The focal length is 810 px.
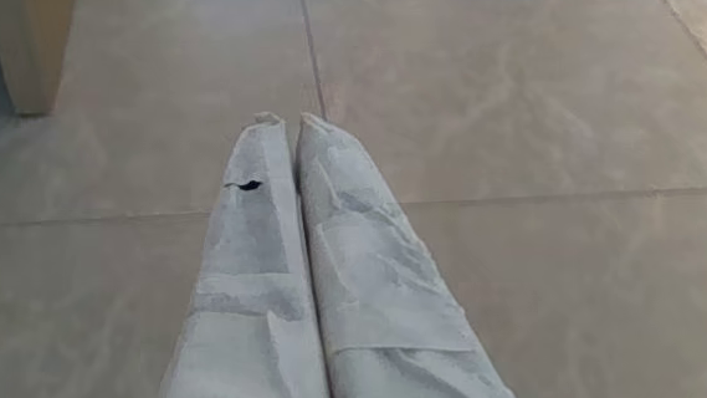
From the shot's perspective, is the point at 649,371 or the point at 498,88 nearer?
the point at 649,371

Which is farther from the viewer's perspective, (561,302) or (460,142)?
(460,142)

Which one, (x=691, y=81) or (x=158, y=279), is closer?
(x=158, y=279)

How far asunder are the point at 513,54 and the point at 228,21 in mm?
461

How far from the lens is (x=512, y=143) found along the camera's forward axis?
117.9 centimetres

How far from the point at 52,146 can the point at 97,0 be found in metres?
0.38

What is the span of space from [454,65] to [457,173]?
0.24m

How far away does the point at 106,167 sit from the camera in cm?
108.0

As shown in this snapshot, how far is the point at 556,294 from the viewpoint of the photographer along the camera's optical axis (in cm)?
99.8

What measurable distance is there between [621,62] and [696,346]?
0.53m

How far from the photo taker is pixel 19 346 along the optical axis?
87.1 centimetres

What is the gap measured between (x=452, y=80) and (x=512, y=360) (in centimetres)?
49.4

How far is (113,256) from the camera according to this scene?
0.97 meters

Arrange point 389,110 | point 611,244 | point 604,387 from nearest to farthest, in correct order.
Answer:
point 604,387
point 611,244
point 389,110

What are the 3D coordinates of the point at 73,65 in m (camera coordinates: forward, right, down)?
(1.230, -0.441, -0.211)

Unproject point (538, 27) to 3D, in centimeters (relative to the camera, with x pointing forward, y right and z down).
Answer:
(139.0, 29.4, -28.0)

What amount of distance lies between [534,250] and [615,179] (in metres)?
0.18

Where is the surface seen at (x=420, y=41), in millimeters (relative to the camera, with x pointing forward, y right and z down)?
(1340, 102, -253)

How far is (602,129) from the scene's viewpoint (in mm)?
1215

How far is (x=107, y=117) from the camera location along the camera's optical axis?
115.1 cm

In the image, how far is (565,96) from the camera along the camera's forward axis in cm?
126.5

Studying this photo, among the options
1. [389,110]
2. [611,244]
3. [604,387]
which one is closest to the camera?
[604,387]

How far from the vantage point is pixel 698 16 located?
144.1 cm
